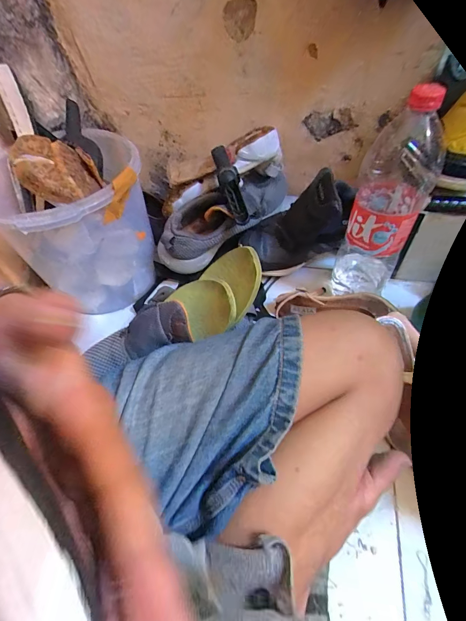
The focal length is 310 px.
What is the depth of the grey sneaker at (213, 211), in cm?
57.3
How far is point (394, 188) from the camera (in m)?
0.40
